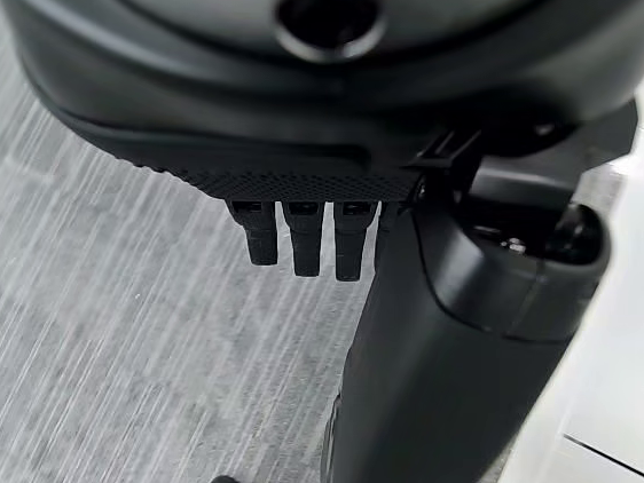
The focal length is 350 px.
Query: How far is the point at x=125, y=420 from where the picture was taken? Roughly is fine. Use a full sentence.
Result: From the lens, the point at x=125, y=420 is about 0.58 meters away.
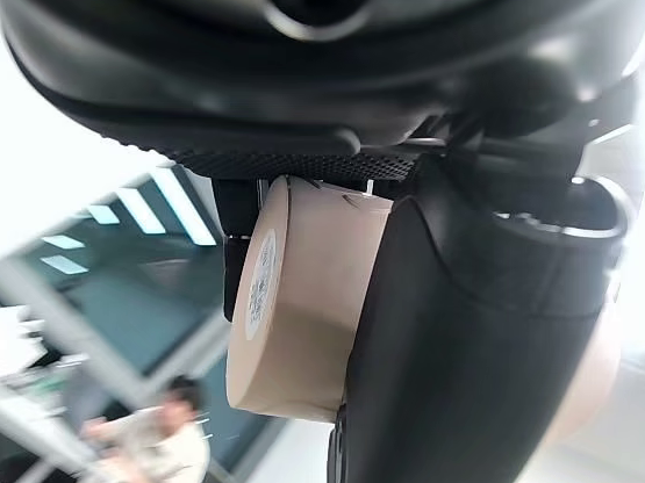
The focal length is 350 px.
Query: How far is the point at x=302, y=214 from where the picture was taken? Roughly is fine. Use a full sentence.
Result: From the lens, the point at x=302, y=214 is about 0.09 meters away.
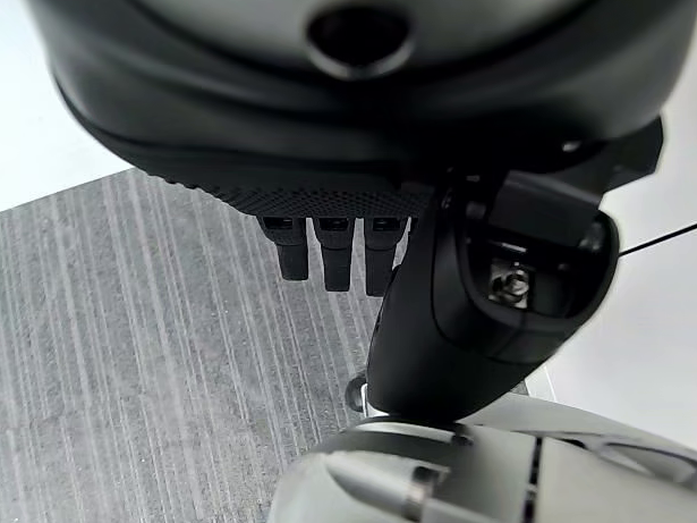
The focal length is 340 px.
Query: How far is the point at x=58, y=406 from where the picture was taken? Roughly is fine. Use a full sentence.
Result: From the lens, the point at x=58, y=406 is about 0.59 meters away.
